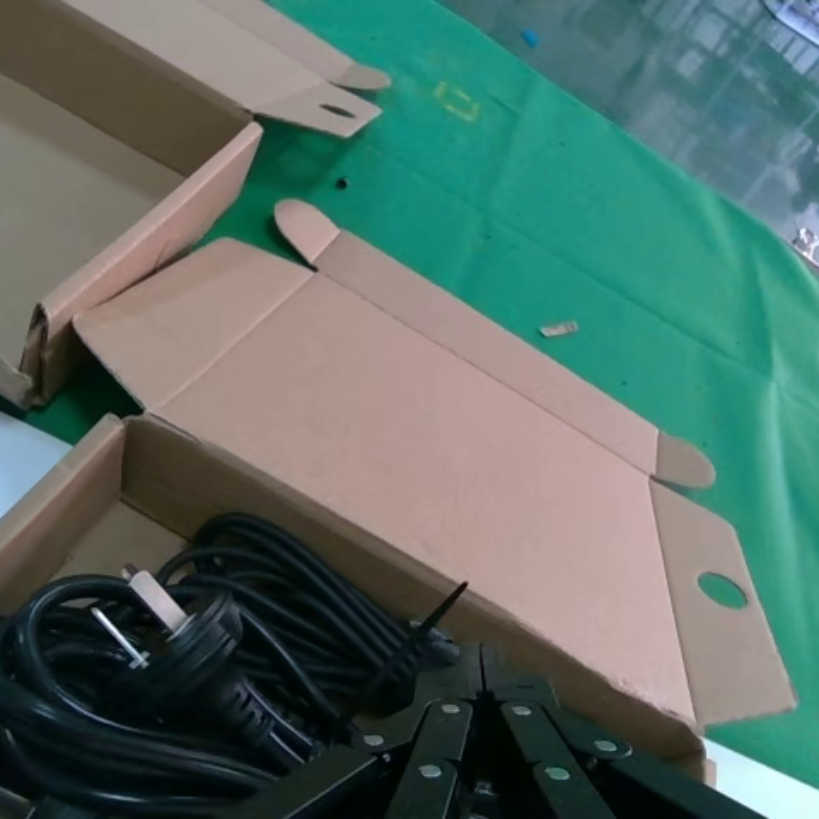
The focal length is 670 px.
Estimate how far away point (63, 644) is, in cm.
17.8
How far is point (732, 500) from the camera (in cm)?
43.7
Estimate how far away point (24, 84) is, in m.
0.355
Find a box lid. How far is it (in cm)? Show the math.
Location: (348, 379)
Edges: (165, 270), (772, 640)
Size in the image = sqrt((772 - 165)^2 + (640 - 270)^2) = 711 px
True size ≈ 32.4 cm
Depth = focal length * true size / size in the image = 670 * 32.4 / 711 = 30.5 cm
